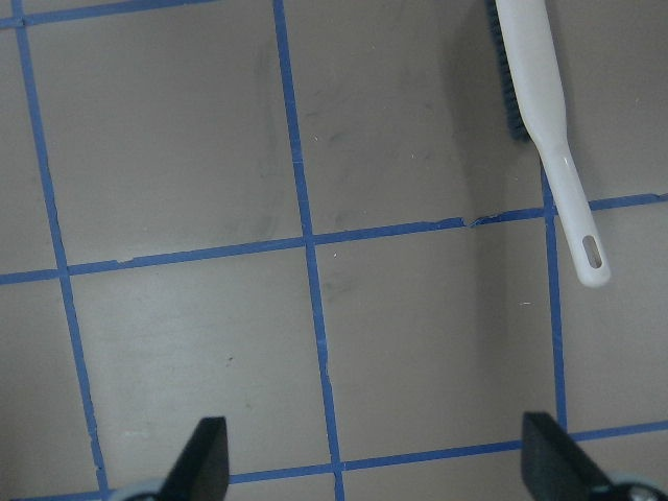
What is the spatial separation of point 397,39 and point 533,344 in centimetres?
33.2

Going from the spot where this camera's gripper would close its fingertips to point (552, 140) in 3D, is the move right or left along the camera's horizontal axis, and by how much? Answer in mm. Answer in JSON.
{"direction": "right", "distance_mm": 171}

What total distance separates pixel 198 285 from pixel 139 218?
0.286 feet

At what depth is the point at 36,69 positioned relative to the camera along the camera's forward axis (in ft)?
1.490

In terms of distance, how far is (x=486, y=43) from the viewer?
1.499 feet

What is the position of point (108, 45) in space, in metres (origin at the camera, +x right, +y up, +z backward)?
(-0.219, 0.190, -0.453)

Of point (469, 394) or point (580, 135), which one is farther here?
point (469, 394)

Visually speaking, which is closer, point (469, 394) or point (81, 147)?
point (81, 147)

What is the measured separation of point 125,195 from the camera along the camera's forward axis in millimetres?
470

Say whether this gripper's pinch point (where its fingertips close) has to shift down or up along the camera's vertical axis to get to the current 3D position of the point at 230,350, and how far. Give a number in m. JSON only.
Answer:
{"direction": "down", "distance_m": 0.045}

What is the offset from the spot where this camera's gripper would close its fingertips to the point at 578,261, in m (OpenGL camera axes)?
(0.183, 0.048, -0.232)

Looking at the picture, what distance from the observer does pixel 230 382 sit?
1.623 feet

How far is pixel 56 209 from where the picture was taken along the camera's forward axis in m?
0.471

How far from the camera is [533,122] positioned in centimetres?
41.6

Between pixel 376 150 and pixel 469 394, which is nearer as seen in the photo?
pixel 376 150

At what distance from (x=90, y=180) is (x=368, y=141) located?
0.273 meters

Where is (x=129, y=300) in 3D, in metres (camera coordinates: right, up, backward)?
(-0.211, -0.053, -0.483)

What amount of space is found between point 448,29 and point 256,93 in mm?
191

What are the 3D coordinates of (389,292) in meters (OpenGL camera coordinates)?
(0.050, -0.046, -0.486)

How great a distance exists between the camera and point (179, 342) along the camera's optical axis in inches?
19.25

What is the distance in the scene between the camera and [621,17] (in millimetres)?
455

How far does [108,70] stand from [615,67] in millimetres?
484

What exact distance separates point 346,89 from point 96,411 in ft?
1.354

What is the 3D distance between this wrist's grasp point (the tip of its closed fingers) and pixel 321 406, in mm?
356

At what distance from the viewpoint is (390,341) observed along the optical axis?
0.492 meters
